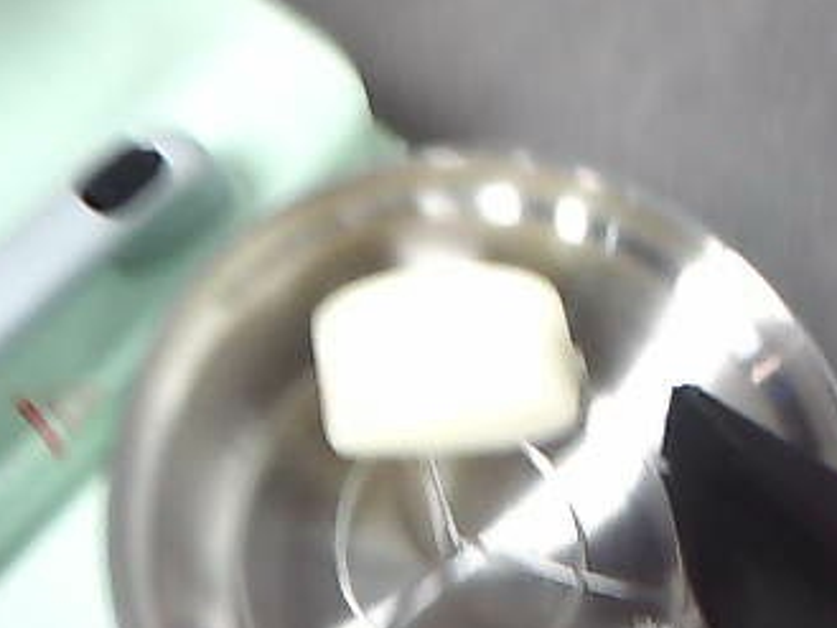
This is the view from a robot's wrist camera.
Query: Measure longest side of the smooth bun.
Options: 1.4 inches | 2.4 inches
Result: 2.4 inches
Query: the smooth bun how wide
Options: 1.7 inches | 2.6 inches
Result: 1.7 inches
Query: Give me the depth of the steamer.
Options: 5.7 inches | 3.0 inches | 11.0 inches
Result: 11.0 inches
